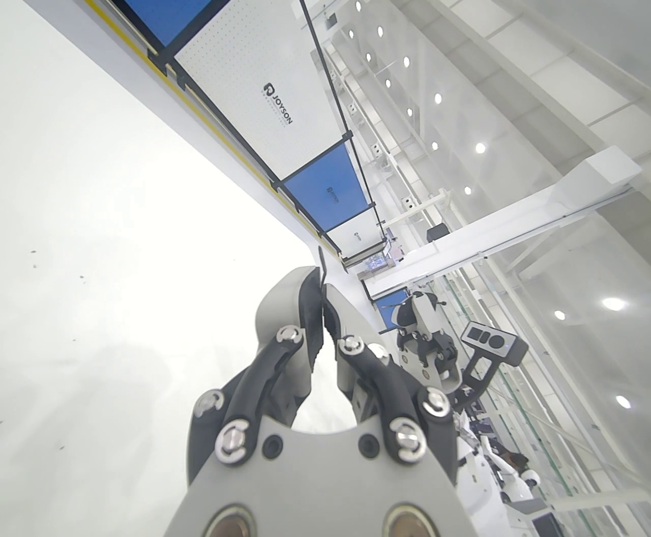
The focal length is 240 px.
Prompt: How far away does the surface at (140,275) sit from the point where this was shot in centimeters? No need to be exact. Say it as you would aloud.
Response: Twenty-two centimetres

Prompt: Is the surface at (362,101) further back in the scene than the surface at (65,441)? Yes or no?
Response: Yes

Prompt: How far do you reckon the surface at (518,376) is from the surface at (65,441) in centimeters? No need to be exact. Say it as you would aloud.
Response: Six hundred six centimetres

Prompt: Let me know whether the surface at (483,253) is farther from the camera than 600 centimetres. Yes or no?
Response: No

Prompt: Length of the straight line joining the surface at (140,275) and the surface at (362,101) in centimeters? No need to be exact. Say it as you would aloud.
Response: Six hundred sixty-one centimetres

